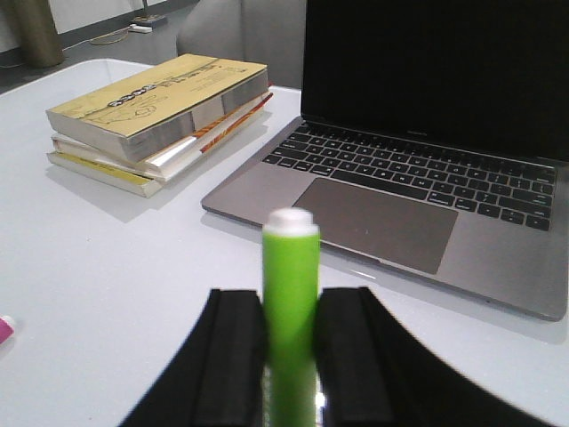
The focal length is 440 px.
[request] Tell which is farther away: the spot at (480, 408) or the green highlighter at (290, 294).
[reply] The green highlighter at (290, 294)
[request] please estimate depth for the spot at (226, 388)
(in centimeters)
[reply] 7.7 cm
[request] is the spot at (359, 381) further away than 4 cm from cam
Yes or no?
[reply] Yes
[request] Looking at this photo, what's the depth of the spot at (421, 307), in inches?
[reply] 12.4 in
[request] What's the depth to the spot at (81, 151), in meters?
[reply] 0.475 m
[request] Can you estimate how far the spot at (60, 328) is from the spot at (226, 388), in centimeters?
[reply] 28.8 cm
